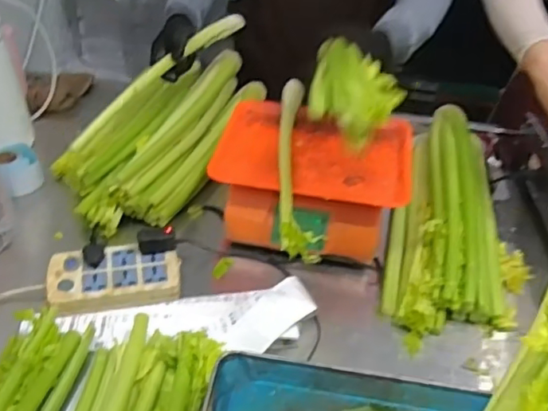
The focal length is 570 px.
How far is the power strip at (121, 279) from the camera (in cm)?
81.7
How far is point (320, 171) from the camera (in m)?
0.88
